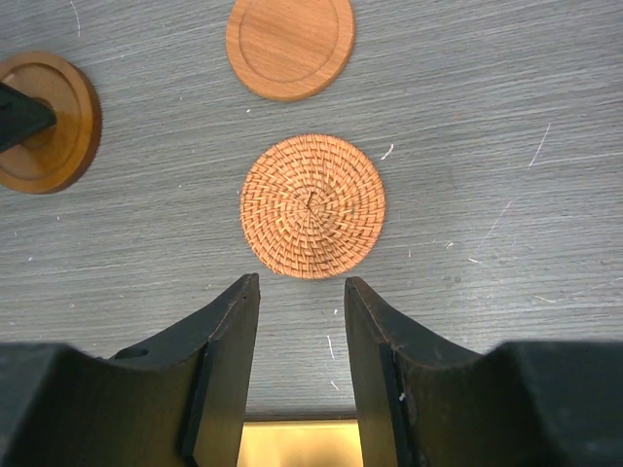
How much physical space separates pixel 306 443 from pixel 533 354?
0.862 ft

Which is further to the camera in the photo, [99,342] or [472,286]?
[99,342]

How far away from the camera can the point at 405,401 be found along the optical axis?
6.0 cm

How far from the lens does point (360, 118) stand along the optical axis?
25.5 centimetres

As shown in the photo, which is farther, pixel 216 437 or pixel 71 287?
pixel 71 287

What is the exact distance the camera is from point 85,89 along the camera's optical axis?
28.4cm

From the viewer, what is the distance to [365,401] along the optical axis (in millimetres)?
94

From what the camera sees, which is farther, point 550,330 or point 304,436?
point 304,436

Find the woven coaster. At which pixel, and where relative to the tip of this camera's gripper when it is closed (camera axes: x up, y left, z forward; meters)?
(312, 206), offset (0.039, -0.007, 0.107)

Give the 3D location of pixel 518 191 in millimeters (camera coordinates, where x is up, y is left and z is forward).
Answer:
(29, -133, 238)

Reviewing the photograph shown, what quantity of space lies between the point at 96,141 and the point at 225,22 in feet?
0.43

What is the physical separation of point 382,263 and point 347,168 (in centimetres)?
6.6

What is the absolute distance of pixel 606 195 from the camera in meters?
0.23

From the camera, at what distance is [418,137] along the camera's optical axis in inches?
9.78

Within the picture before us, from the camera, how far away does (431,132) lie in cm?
24.7

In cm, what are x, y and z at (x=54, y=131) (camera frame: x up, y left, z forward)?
(8.1, 19.3, 28.9)

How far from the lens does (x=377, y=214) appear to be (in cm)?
24.7

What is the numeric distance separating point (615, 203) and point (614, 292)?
53 millimetres
